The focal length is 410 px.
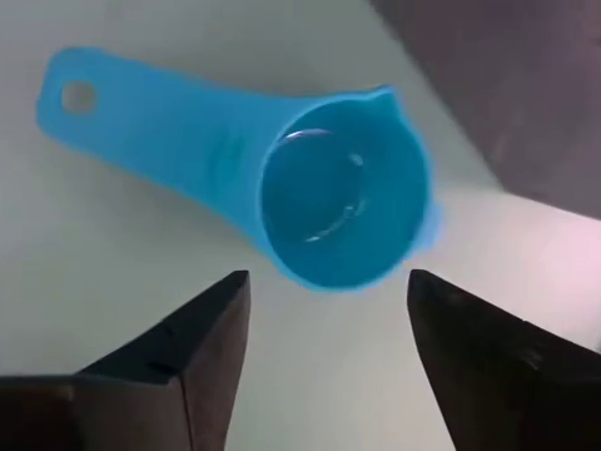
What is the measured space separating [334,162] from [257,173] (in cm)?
5.6

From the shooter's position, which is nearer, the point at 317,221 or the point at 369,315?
the point at 317,221

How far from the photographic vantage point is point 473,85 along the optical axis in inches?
6.68

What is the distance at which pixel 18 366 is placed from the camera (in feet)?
0.502

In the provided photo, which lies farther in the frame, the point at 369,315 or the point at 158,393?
the point at 369,315

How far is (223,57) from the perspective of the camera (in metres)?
0.159

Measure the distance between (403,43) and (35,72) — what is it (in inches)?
5.77

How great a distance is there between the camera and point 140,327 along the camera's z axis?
6.62 inches

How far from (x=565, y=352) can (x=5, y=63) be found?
0.566 feet

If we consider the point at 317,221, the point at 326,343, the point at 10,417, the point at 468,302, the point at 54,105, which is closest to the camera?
the point at 10,417

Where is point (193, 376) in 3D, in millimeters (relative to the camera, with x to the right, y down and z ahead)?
(-16, 23, 62)

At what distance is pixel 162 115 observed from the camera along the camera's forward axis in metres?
0.122

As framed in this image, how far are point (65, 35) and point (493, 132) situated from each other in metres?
0.177

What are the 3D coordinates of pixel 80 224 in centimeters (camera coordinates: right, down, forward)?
(-8.2, 0.0, 15.2)

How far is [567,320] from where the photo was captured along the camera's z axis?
0.277 meters

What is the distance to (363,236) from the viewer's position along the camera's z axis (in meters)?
0.168

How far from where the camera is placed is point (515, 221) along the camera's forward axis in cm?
23.9
